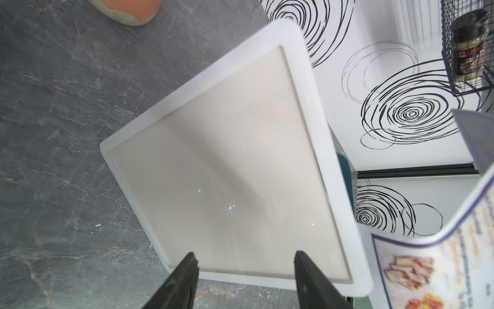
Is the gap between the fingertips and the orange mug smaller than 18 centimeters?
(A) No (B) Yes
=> (A)
